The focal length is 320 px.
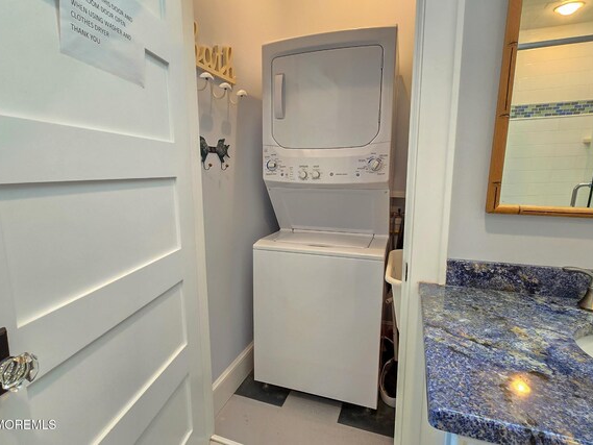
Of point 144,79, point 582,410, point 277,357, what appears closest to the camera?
point 582,410

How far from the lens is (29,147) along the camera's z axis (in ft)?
1.89

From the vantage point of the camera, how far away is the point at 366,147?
5.51ft

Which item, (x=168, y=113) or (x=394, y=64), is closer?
(x=168, y=113)

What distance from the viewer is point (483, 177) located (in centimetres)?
99

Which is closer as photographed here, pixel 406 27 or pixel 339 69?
pixel 339 69

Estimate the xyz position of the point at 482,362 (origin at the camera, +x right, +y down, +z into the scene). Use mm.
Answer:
(380, 287, 674)

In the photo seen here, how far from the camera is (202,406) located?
4.43 ft

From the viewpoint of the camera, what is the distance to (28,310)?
600mm

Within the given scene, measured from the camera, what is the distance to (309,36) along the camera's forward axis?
5.45ft

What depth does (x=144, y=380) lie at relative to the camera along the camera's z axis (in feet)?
3.13

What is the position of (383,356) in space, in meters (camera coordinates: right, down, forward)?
(0.57, 0.90, 2.16)

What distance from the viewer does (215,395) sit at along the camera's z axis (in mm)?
1744

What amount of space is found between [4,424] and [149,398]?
0.46 metres

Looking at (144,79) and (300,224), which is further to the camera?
(300,224)

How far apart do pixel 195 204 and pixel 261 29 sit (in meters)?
1.42

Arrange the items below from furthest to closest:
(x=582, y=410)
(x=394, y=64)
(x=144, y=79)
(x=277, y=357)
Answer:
(x=277, y=357) → (x=394, y=64) → (x=144, y=79) → (x=582, y=410)

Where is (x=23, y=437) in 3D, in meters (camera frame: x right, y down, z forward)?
(-0.52, 0.41, 0.59)

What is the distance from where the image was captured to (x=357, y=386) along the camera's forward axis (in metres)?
1.74

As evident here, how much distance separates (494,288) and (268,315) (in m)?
1.19

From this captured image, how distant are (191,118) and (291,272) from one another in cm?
95

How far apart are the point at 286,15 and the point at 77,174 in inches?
82.6

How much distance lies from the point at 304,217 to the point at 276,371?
94cm
